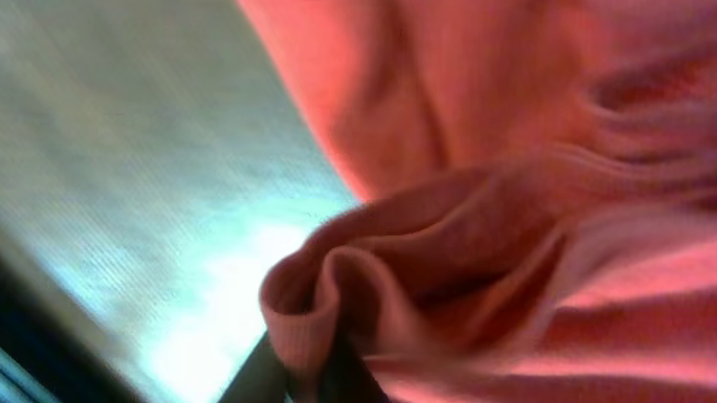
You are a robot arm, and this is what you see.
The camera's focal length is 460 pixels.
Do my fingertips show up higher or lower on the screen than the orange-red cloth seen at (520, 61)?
Lower.
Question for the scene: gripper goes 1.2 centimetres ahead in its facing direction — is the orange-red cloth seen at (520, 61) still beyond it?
Yes.
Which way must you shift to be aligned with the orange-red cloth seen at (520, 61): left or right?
Right.
